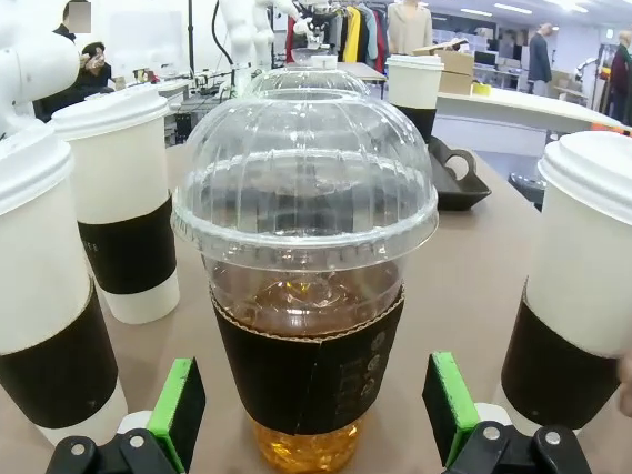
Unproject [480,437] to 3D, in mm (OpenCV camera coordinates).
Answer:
(40, 49, 85)

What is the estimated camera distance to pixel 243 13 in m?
2.104

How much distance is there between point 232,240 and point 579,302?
136 millimetres

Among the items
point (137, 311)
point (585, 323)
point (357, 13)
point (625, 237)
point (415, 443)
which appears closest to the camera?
point (625, 237)

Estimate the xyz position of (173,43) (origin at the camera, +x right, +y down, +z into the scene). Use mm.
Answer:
(-865, -1185, 2165)

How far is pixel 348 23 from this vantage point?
3369mm

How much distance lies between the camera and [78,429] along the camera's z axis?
6.69 inches

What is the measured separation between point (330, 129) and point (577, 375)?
0.497ft

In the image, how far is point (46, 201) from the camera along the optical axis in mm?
129

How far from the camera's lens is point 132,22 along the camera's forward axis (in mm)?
1829

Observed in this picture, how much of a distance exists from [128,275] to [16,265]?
0.472 ft

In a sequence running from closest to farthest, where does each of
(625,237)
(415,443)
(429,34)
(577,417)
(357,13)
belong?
(625,237), (577,417), (415,443), (357,13), (429,34)

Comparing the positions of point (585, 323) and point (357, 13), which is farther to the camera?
point (357, 13)

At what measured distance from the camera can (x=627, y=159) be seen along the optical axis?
0.127m

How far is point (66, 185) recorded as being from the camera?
0.472ft

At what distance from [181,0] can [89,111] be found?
245.6 centimetres

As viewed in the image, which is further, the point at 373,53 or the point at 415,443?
the point at 373,53

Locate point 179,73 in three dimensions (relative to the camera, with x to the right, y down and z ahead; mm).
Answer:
(-845, -1018, 2267)

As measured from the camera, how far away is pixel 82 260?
0.169m

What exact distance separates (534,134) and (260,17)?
3499 millimetres

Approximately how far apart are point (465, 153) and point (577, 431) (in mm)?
471

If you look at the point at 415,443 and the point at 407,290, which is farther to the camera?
the point at 407,290

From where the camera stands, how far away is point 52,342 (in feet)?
0.476
